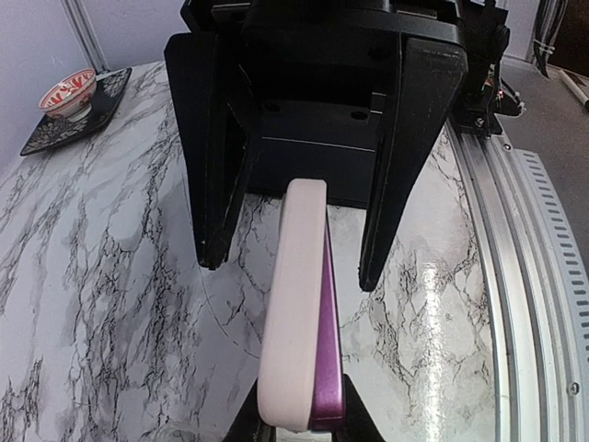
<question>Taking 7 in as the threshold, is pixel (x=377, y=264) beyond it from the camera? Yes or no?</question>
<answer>no</answer>
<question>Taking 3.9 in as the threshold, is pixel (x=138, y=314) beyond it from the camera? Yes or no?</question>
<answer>yes</answer>
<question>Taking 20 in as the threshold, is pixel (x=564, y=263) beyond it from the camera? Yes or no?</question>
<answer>no</answer>
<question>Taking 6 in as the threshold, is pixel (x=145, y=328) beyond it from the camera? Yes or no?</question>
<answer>yes</answer>
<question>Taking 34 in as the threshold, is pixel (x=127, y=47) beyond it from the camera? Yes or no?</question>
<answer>no</answer>
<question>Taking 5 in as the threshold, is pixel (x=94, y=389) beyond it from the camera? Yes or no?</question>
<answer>yes</answer>
